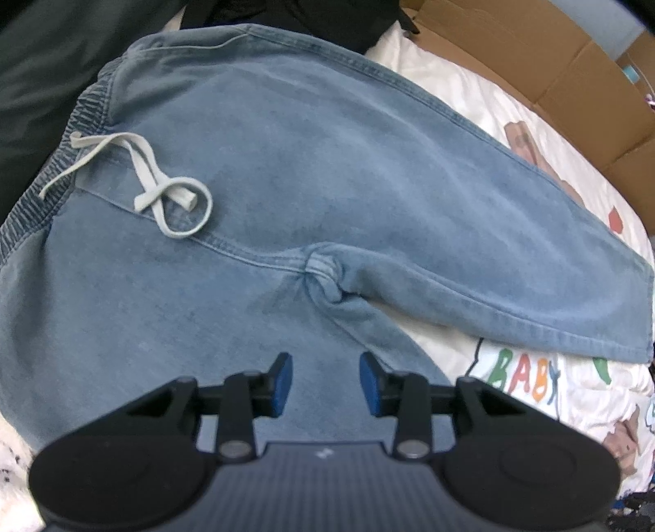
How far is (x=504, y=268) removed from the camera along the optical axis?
251mm

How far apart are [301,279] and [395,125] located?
0.180 meters

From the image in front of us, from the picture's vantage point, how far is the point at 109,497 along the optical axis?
0.120 ft

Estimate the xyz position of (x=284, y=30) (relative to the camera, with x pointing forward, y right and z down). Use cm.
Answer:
(23.8, -4.2, -27.7)

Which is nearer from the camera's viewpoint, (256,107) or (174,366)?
(174,366)

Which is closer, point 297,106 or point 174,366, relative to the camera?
point 174,366

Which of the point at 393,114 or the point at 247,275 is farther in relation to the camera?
the point at 393,114

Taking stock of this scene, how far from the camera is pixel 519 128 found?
0.300 m

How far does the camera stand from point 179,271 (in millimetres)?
205

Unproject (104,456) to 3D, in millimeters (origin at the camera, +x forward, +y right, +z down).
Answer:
(47, -49, 37)

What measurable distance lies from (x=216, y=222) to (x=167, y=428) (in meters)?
0.179

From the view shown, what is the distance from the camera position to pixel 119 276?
19.6 cm

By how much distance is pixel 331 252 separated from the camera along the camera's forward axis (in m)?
0.217

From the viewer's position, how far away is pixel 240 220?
0.718 ft

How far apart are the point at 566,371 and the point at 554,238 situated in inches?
5.81

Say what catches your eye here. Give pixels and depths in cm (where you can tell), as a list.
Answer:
- cardboard box [553,53]
- printed bedsheet [532,381]: 23.8 cm
- white drawstring [164,180]: 20.5 cm

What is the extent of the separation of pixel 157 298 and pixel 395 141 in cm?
24.4

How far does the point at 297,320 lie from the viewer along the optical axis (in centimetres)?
21.6
